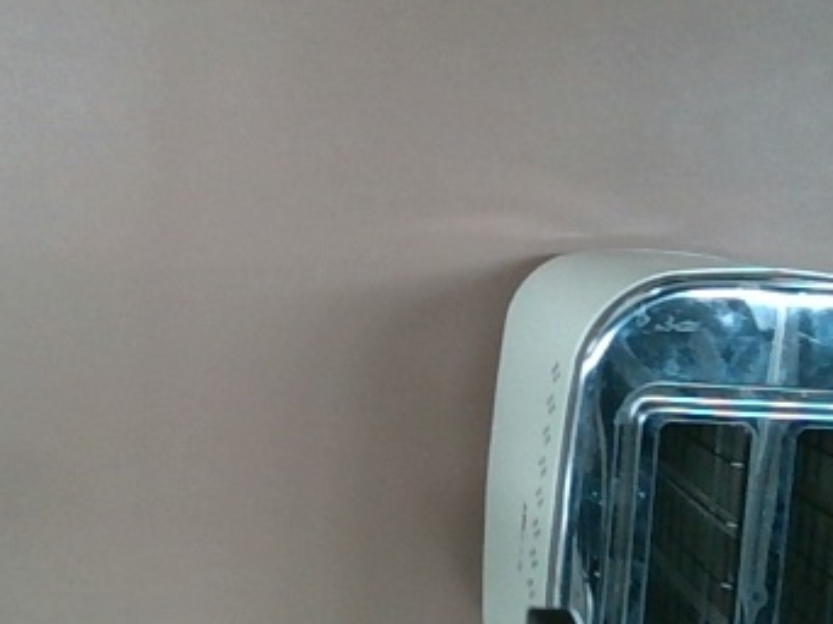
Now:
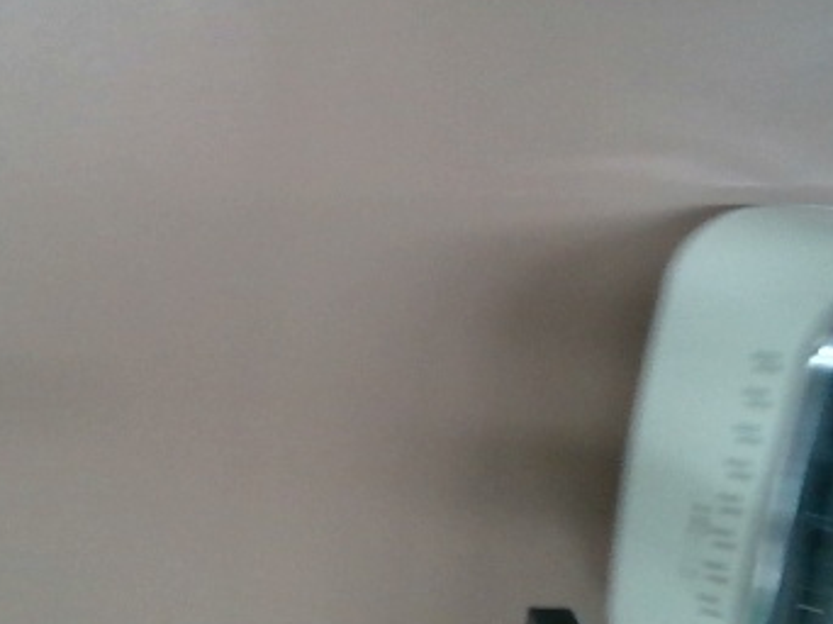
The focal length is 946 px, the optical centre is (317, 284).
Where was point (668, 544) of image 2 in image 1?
[511, 546]
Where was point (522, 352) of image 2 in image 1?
[391, 392]
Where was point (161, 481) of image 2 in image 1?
[75, 530]
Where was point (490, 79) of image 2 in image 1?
[345, 155]
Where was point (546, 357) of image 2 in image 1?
[412, 395]
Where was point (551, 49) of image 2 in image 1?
[395, 128]
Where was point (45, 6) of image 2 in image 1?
out of view
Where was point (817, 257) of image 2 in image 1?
[595, 284]
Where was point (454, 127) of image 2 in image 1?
[316, 198]
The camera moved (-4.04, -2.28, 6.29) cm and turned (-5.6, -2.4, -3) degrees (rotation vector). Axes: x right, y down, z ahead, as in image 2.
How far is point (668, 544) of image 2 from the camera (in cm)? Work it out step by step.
Match in image 1: (511, 546)
Lens distortion: small
Corrected for the turn = (511, 546) rotated by (5.6, 2.4, 3) degrees = (536, 461)
Disparity in x = 536 - 668 = -132 px
Pixels from centre = 536 - 317 = 219 px
Depth = (focal length * move right - pixels from centre * move ahead) / disparity = (946 * (-4.04) - 219 * 6.29) / (-132) = (-3821.84 - 1377.51) / (-132) = -5199.35 / (-132) = 39.4 cm
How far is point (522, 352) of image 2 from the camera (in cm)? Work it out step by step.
Match in image 1: (391, 392)
Lens distortion: small
Corrected for the turn = (391, 392) rotated by (5.6, 2.4, 3) degrees = (427, 304)
Disparity in x = 427 - 522 = -95 px
Pixels from centre = 427 - 317 = 110 px
Depth = (focal length * move right - pixels from centre * move ahead) / disparity = (946 * (-4.04) - 110 * 6.29) / (-95) = (-3821.84 - 691.9) / (-95) = -4513.74 / (-95) = 47.5 cm
